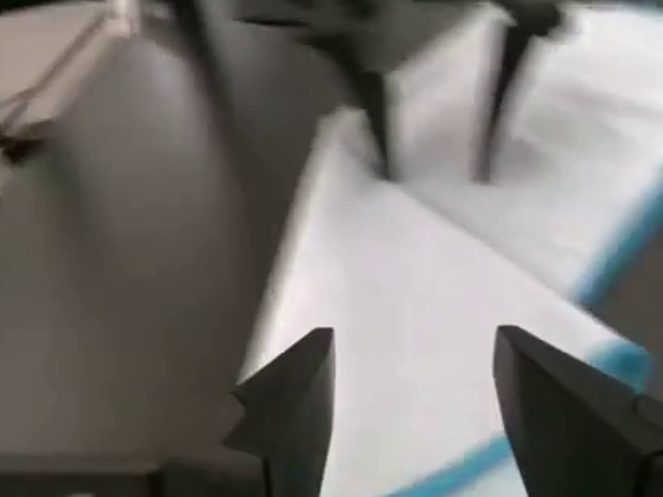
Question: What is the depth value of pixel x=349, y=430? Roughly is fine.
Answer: 7 in

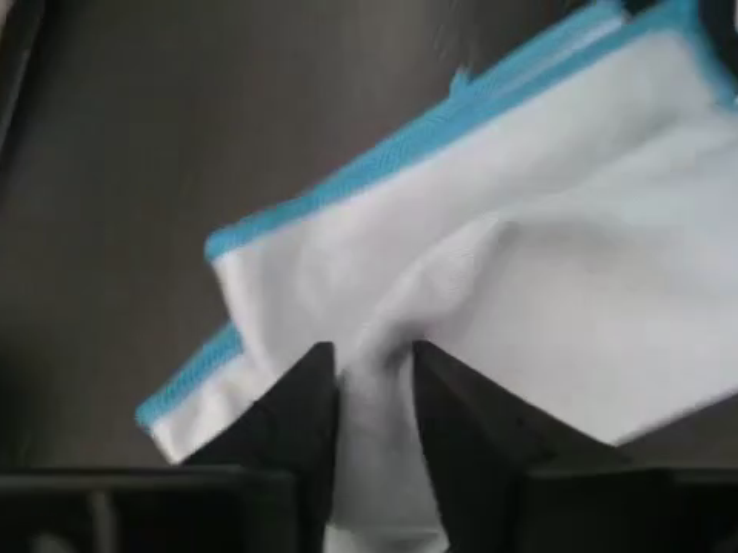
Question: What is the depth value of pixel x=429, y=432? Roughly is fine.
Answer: 4 in

